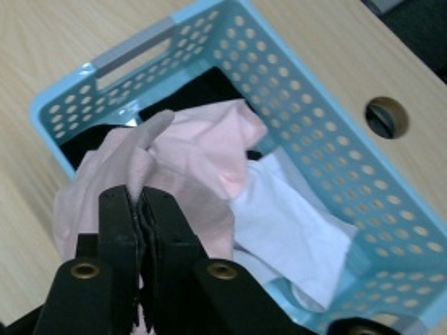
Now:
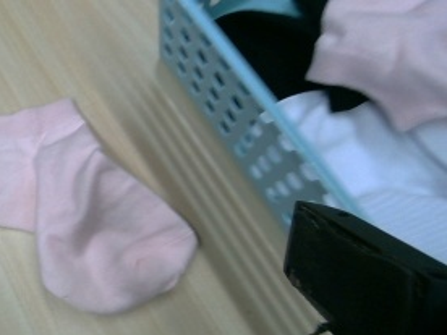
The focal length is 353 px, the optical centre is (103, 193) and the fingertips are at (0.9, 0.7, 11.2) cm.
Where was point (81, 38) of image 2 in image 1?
out of view
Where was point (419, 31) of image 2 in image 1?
[196, 153]
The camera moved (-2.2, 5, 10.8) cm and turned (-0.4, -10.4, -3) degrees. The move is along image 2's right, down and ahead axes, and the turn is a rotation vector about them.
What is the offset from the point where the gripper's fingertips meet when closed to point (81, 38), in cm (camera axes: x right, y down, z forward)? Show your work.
Match in image 1: out of view, so can't triangulate
Depth by eye ≈ 25.0 cm
Right of the camera = (x − centre x) × depth / focal length = (81 − 103) × 25.0 / 353 = -1.6 cm
Down from the camera = (y − centre y) × depth / focal length = (38 − 193) × 25.0 / 353 = -11.0 cm
Offset = (right, down, depth) − fingertips = (-1.6, -11.0, 25.0) − (0.9, 0.7, 11.2) = (-2.5, -11.7, 13.8) cm
Would the fingertips close on that exact spot? no
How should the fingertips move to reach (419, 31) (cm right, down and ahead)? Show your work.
Match in image 1: (196, 153)
Lens distortion: small
Corrected for the turn = (196, 153) rotated by (0.4, 10.4, 3) degrees = (271, 155)
Disparity in x = 271 − 419 = -148 px
Pixels from centre = 271 − 103 = 168 px
Depth = (focal length × move right − pixels from centre × move ahead) / disparity = (353 × (-2.2) − 168 × 10.8) / (-148) = (-776.6 − 1814.4) / (-148) = -2591 / (-148) = 17.5 cm
Right of the camera ≈ 15.8 cm
Down from the camera ≈ -8.1 cm
Offset = (right, down, depth) − fingertips = (15.8, -8.1, 17.5) − (0.9, 0.7, 11.2) = (14.9, -8.8, 6.3) cm
Would the fingertips close on that exact spot? no
